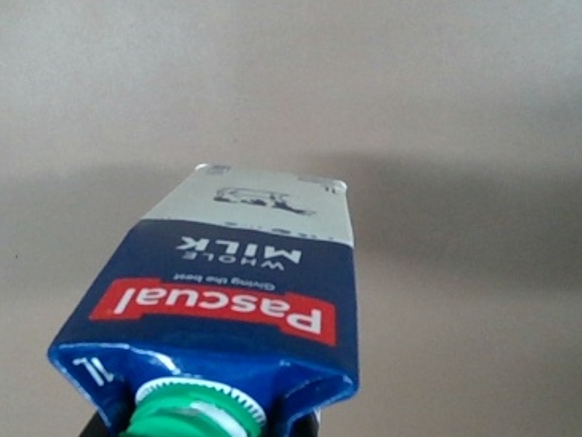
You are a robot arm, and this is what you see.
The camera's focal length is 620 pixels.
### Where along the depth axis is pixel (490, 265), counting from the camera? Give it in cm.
48.5 cm.

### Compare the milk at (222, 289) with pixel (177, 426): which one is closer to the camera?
Pixel (177, 426).

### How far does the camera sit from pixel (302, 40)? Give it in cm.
45.0 cm.

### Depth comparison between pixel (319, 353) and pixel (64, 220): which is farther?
Pixel (64, 220).

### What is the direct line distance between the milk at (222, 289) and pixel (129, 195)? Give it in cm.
34.4 cm.

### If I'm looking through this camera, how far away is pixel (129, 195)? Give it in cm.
48.1 cm.

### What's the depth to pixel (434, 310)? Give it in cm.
49.5 cm.

